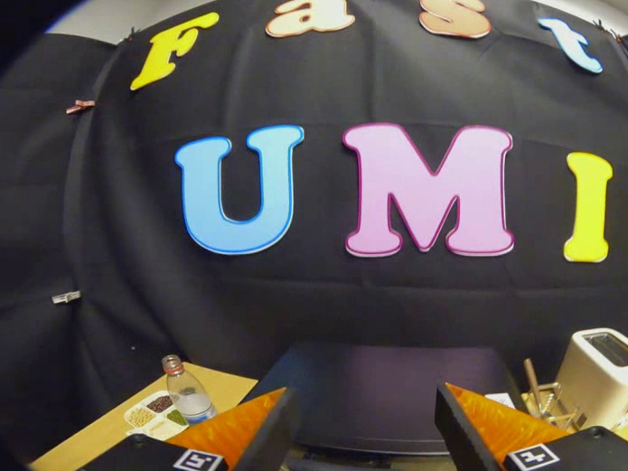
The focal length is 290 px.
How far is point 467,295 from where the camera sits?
517 mm

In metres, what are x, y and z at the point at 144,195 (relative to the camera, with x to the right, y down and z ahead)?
(-0.489, -0.137, 0.716)

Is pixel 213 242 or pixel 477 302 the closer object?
pixel 477 302

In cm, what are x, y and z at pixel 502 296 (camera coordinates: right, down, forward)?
(38.4, 13.9, 49.5)

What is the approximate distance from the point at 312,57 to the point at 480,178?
52.1cm

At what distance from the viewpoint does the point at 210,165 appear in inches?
25.93

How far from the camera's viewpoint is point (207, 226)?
2.194 ft

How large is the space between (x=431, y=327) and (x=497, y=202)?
0.331 meters

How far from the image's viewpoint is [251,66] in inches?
24.60

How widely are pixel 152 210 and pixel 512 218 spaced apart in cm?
87.8

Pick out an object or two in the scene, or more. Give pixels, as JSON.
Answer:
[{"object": "divided snack tray", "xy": [151, 413]}, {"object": "pop-up toaster", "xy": [610, 377]}, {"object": "small rack", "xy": [550, 400]}, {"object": "water bottle", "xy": [188, 392]}]

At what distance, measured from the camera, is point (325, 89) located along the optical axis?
590 mm

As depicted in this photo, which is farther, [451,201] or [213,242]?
[213,242]

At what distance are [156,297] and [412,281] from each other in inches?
27.32

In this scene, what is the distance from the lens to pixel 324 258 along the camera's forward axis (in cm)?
60.0

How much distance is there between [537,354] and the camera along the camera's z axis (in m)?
0.469

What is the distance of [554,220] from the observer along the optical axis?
0.459m

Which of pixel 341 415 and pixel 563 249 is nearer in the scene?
pixel 341 415
